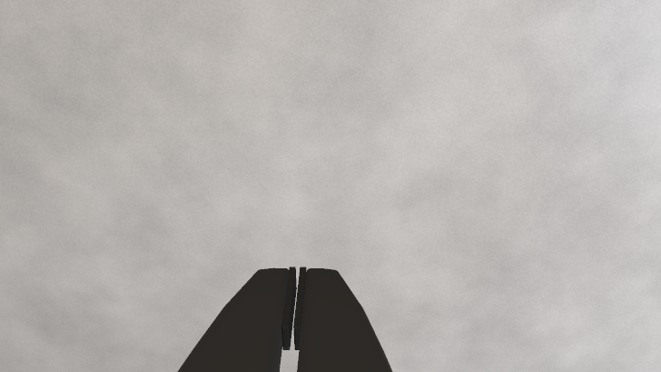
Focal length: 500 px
axial distance tip to point x=616, y=196: 9.7 centimetres
point x=616, y=196 lateral offset from the gripper axis: 13.5 centimetres to the right
